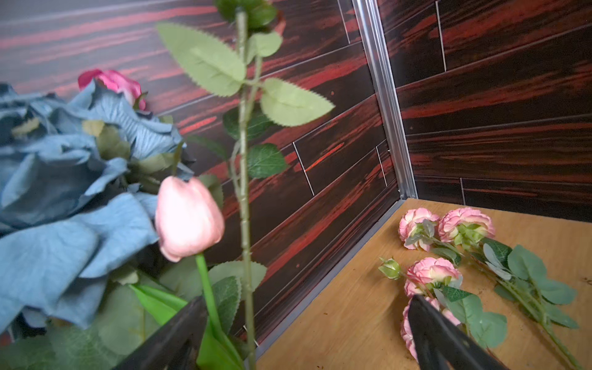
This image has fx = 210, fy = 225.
Rotate the picture 90 degrees anticlockwise: which edge, top or bottom, is the pink bloom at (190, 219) now closer to?

bottom

With pixel x increasing to the right, is the image centre's x minus the pink bloom's x-coordinate negative or positive?

positive

Turn the image a quarter turn anticlockwise: which of the long green leaf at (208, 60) or the pink bloom is then nearer the right-hand edge?

the pink bloom

From the camera's view, to sweep the long green leaf away from the gripper, do you sweep to the right?

no

